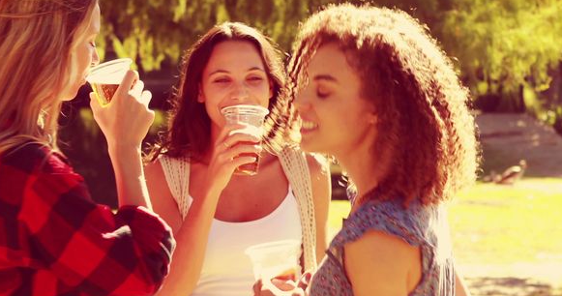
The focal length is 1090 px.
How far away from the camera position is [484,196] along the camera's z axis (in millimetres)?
16925

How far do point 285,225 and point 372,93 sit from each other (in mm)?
1228

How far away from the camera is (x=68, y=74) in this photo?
231 cm

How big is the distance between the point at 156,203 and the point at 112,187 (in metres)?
15.2

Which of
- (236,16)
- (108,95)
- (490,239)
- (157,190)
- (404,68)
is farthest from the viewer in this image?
(490,239)

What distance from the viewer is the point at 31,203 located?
2.17 metres

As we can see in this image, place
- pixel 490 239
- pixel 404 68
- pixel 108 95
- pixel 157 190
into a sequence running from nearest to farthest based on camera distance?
pixel 404 68 → pixel 108 95 → pixel 157 190 → pixel 490 239

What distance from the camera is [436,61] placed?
2214 mm

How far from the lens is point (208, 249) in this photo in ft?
10.7

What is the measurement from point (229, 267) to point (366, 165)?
109cm

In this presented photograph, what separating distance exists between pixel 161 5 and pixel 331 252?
777cm

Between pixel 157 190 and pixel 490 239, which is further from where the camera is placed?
pixel 490 239

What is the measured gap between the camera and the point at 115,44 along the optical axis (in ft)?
36.1

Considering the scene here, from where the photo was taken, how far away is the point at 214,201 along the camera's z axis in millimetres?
2924

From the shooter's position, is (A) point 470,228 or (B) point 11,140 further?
(A) point 470,228

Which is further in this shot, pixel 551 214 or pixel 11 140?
pixel 551 214

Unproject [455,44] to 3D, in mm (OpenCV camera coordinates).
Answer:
(1480, -875, 9249)

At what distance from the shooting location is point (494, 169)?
20938mm

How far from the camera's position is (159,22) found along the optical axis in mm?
9912

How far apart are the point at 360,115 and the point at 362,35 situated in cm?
16

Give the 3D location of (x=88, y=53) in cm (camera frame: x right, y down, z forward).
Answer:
(-42, -20, 238)

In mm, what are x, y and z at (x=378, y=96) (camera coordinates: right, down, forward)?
(195, -103, 2167)

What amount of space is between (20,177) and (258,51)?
140 centimetres
